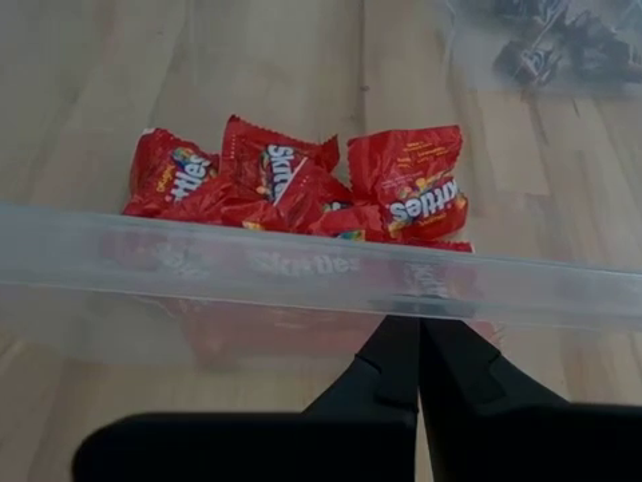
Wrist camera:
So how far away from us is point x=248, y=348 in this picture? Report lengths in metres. ~0.217 m
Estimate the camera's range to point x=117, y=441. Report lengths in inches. ~1.5 in
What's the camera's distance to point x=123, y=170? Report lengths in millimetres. ~264 mm
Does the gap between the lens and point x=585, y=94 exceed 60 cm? No
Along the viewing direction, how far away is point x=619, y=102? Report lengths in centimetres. ~36.1 cm
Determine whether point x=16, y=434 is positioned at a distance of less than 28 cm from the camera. Yes
